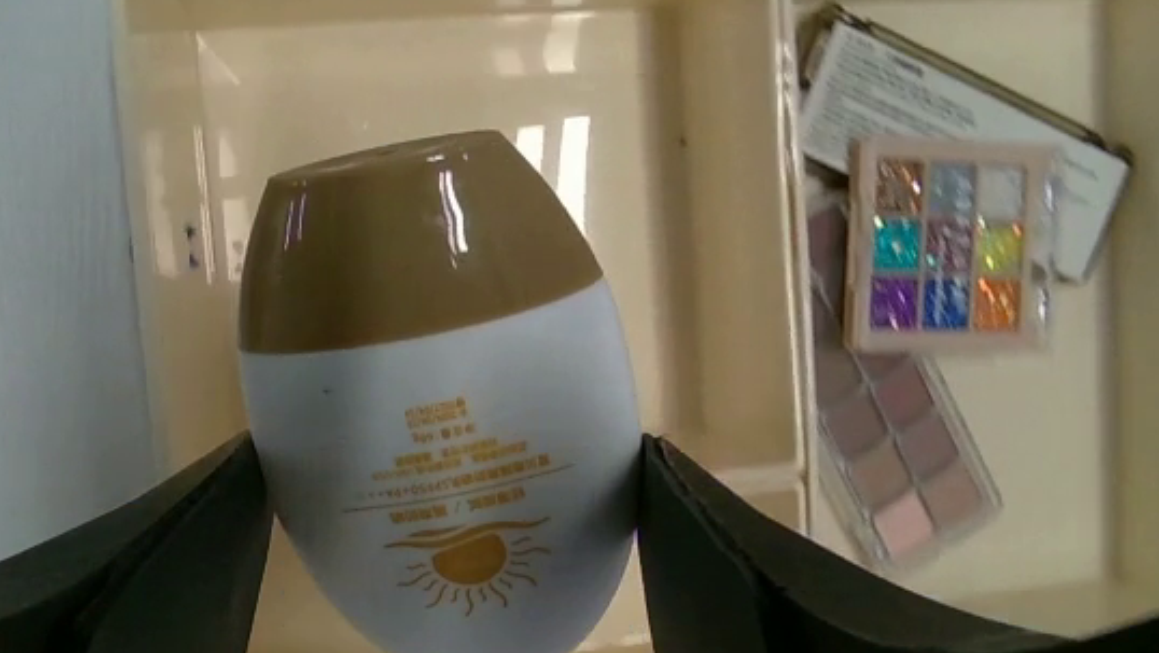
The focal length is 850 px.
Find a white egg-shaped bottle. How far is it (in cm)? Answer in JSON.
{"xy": [440, 386], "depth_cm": 10.6}
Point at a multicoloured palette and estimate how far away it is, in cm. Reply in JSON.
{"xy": [953, 214], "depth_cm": 28.0}
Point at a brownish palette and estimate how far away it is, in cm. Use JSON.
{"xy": [905, 477], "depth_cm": 29.8}
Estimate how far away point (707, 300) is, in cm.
27.7
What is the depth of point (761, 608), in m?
0.081
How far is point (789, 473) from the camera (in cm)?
22.6
